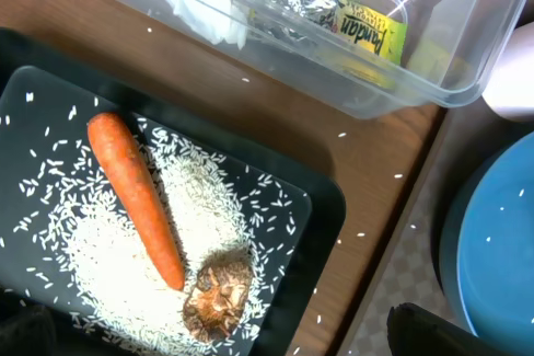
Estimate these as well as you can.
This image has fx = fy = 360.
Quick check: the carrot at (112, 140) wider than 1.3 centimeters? yes
